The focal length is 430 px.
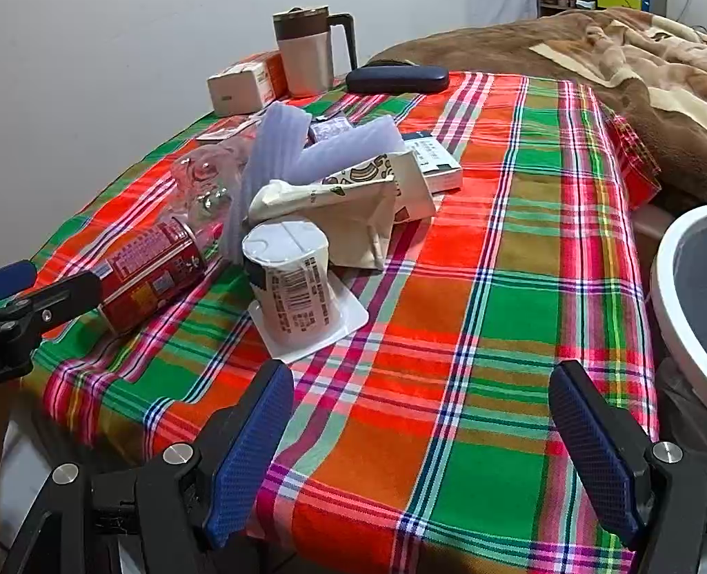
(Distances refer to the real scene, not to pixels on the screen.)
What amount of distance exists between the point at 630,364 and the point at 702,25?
2648 mm

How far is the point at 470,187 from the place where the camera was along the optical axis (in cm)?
33.5

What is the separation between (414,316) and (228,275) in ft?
0.468

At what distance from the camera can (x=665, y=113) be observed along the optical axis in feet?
1.649

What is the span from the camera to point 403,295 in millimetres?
258

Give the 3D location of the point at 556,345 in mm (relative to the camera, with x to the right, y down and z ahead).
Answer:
(107, 33, 207)

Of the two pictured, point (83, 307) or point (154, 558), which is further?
point (83, 307)

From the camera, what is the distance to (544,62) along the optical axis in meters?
0.653

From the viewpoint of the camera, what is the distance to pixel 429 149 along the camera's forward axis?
35.6 centimetres

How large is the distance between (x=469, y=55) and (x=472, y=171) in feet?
1.409

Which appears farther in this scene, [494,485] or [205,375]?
[205,375]

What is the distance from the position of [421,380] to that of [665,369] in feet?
0.464

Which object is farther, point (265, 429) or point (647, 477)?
point (265, 429)

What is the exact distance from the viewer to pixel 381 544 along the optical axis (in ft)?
0.473

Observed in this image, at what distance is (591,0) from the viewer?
1.695 metres

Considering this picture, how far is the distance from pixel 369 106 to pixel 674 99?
56.2cm

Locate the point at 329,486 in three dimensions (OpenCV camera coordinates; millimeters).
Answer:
(-12, 83, 164)

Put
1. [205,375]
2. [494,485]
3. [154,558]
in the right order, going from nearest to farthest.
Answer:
[154,558] → [494,485] → [205,375]

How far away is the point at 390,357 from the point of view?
227 millimetres

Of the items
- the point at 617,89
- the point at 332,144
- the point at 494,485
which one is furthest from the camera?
the point at 617,89

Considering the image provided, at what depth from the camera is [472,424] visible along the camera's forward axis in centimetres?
18.7

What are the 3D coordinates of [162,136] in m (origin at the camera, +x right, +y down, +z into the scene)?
(-0.561, -0.415, 1.081)

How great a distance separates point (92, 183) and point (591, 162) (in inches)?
45.75
